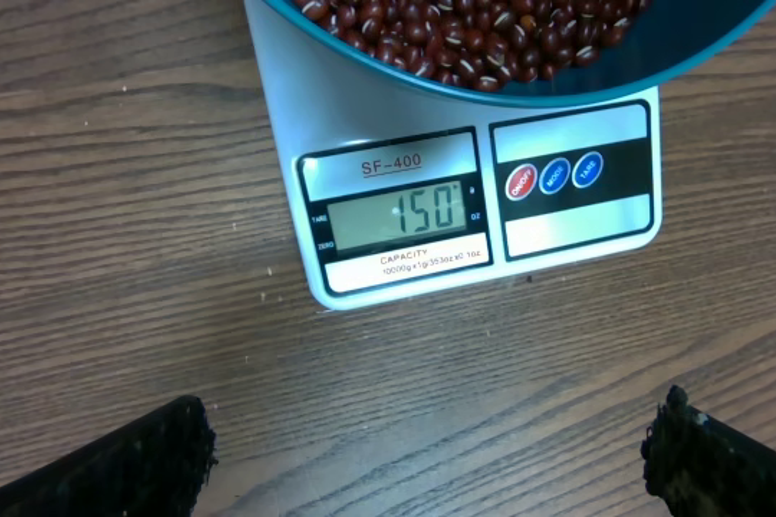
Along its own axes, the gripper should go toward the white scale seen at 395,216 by 1.7 cm to the left and 0.7 cm up.
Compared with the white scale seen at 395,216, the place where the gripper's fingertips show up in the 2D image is lower.
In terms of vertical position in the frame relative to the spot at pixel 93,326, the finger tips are further down.
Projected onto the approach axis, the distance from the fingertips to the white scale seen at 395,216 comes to 10.1 cm.
